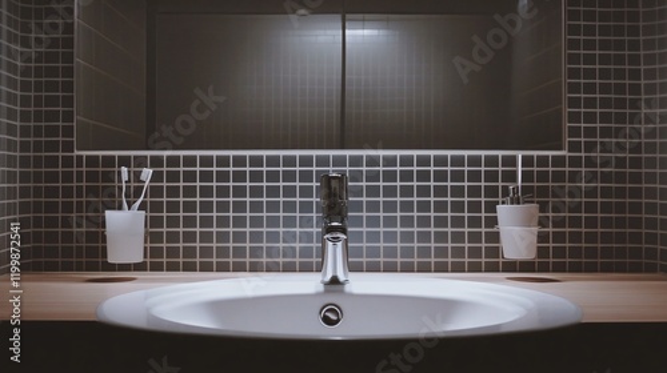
Query: depth of the white ceramic cup seen at (126,236)
Measure in m. Just the number.
Result: 1.61
Query: Compute the real length of the white ceramic cup seen at (126,236). Measure in m. Just the number.
Result: 0.08
Query: I'm curious how long the chrome faucet is. Measure in m. Just the number.
Result: 0.17
Query: Longest visible extent of the sink basin? Measure in m. Just the number.
Result: 0.72
